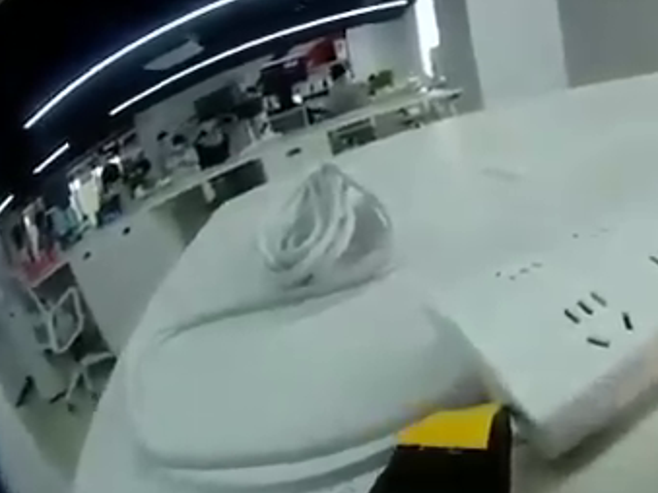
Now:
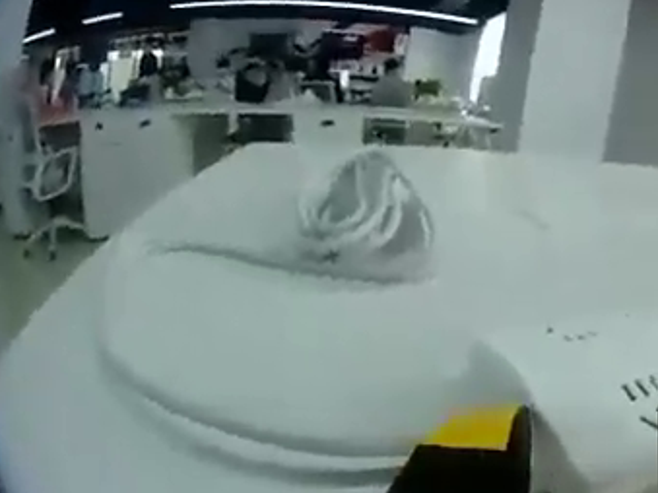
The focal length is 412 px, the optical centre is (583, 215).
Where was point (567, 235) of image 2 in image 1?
[531, 176]
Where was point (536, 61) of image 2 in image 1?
[473, 17]
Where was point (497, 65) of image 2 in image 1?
[438, 34]
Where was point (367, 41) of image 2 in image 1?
[308, 60]
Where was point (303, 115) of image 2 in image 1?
[269, 154]
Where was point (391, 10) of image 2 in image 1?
[319, 22]
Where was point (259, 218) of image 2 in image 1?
[238, 272]
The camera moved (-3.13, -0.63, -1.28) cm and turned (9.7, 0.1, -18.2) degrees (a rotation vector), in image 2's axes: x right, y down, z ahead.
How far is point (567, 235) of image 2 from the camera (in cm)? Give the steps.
Same point in image 1: (531, 176)
Lens distortion: small
With the camera's turn undone = (531, 176) rotated by (-9.7, -0.1, 18.2) degrees = (534, 230)
Disparity in x = 534 − 567 = -33 px
Pixels from centre = 534 − 583 = -49 px
Depth = (focal length × move right − pixels from centre × move ahead) ÷ disparity = (412 × (-3.13) − (-49) × (-1.28)) ÷ (-33) = (-1289.56 − 62.72) ÷ (-33) = -1352.28 ÷ (-33) = 41.0 cm
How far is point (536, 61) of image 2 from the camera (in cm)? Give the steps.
Same point in image 1: (473, 17)
Lens distortion: too large to triangulate
Depth ≈ 250.5 cm
